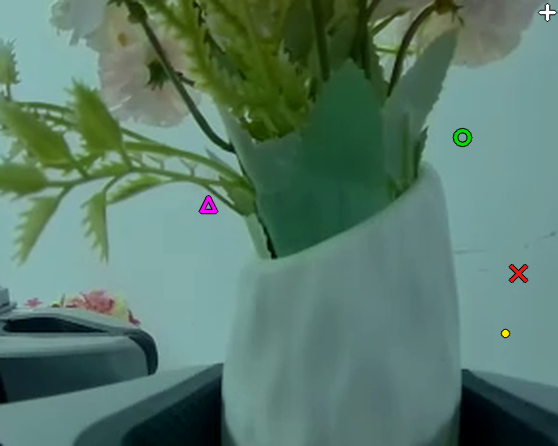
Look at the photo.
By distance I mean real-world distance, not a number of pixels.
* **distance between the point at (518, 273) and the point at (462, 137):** 16 cm
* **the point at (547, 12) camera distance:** 22 cm
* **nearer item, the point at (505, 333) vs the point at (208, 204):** the point at (505, 333)
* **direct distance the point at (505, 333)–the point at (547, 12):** 40 cm
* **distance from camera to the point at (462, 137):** 26 cm
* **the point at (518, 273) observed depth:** 24 cm
